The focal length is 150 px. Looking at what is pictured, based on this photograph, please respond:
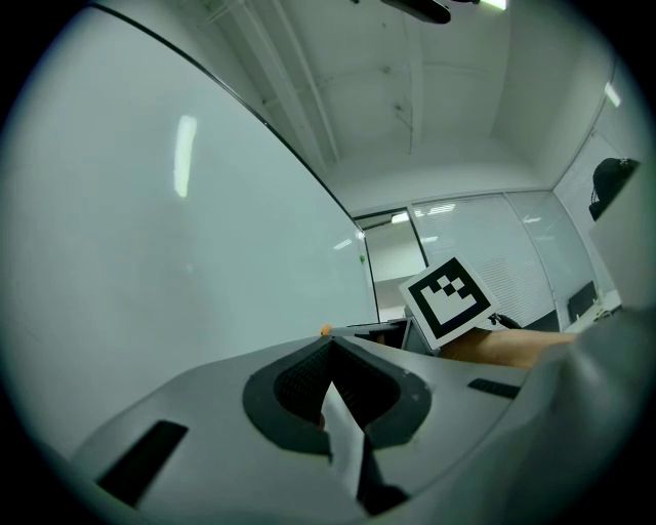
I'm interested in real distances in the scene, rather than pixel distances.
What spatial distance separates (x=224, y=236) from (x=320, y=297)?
0.597 feet

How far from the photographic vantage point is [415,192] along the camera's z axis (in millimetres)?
1442

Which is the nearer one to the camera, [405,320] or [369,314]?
[405,320]

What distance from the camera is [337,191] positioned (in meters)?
1.689

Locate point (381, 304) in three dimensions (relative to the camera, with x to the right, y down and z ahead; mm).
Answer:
(1109, 900, 3114)

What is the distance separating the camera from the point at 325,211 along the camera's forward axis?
0.387 meters

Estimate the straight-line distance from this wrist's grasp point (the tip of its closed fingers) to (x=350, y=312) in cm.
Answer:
26.1

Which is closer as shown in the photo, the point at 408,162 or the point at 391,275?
the point at 408,162

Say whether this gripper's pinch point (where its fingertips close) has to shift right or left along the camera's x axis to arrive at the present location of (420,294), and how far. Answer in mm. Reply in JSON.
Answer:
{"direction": "right", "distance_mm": 75}

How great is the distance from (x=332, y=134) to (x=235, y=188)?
2.220 metres

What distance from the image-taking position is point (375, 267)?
3.136 m

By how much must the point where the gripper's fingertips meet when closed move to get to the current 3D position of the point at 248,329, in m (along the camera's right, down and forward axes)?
(-0.092, 0.018, 0.033)

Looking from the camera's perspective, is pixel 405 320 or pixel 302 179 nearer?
pixel 405 320

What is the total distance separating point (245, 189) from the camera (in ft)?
0.599

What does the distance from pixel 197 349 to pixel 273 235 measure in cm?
16.3

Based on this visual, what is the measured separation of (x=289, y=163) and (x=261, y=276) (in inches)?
10.20

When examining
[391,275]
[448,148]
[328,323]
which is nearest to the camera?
[328,323]

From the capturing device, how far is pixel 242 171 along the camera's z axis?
0.183 m

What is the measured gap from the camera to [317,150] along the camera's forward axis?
1.638 m

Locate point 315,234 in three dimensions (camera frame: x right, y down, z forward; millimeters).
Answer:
(-29, -56, 314)

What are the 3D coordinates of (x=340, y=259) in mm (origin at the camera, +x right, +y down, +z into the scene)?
(29, -4, 391)

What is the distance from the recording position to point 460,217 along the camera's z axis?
3.887 feet

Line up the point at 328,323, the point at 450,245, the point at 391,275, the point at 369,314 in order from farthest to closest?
1. the point at 391,275
2. the point at 450,245
3. the point at 369,314
4. the point at 328,323

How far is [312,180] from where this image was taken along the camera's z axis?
371 mm

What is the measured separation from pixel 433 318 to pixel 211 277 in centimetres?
19.9

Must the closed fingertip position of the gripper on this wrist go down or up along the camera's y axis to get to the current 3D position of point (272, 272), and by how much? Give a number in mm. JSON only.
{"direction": "up", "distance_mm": 39}

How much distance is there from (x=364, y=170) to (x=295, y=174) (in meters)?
1.763
